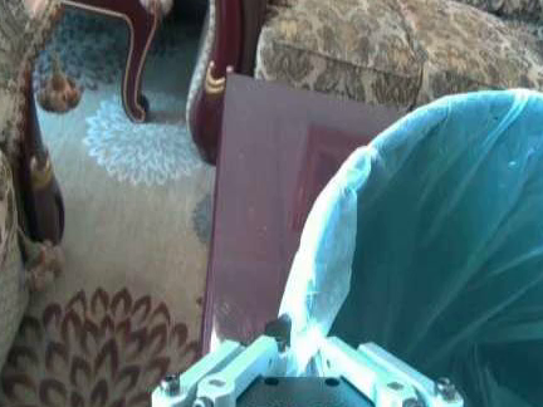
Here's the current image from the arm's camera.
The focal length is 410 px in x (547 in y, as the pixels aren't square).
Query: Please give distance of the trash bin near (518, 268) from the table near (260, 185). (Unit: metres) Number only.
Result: 0.486
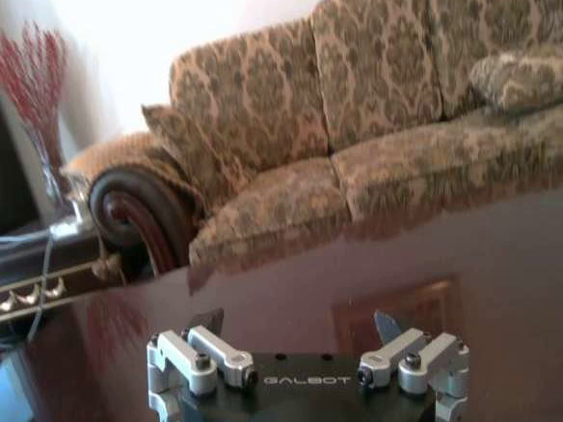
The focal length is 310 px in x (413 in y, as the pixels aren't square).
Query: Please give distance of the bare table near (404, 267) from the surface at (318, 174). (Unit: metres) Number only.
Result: 0.742
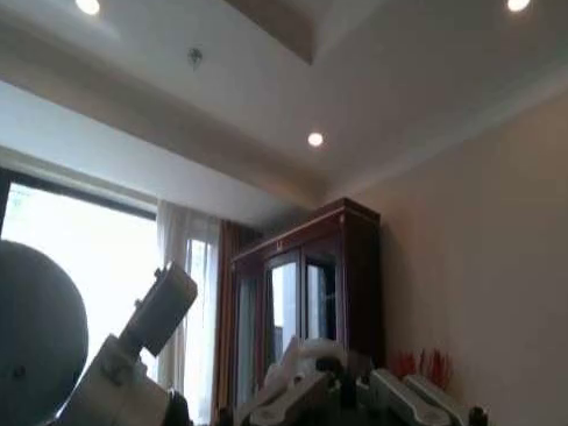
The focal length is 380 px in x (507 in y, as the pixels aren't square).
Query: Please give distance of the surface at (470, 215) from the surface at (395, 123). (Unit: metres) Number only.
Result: 0.788
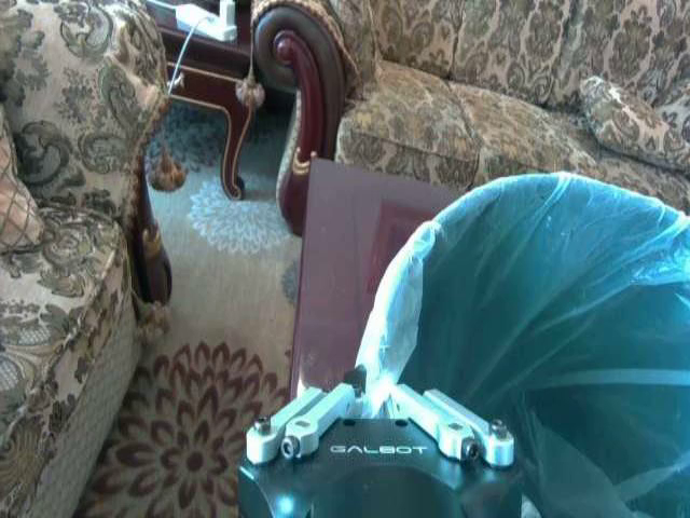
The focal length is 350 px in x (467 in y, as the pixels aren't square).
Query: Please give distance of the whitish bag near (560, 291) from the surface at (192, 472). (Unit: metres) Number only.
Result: 0.949
